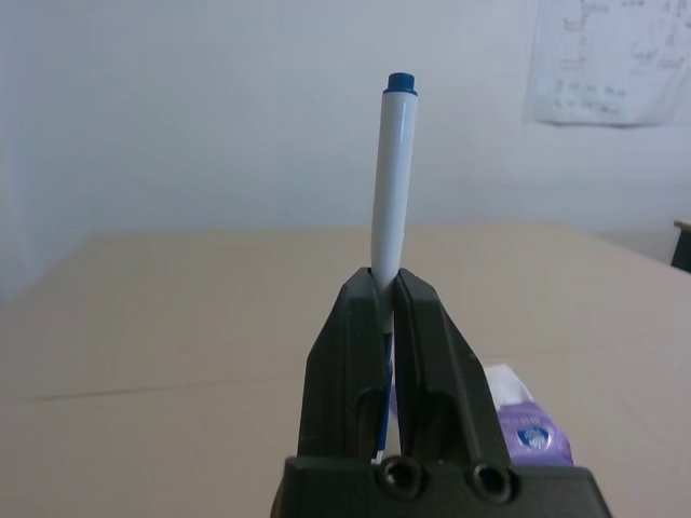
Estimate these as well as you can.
farther from camera (pixel x=479, y=409 vs pixel x=532, y=365) ... Pixel x=532, y=365
pixel x=262, y=378 depth (from camera) ... 0.424 m
depth of pixel x=231, y=420 ... 0.370 m
pixel x=610, y=140 to pixel x=532, y=365 straight line ... 0.942 m
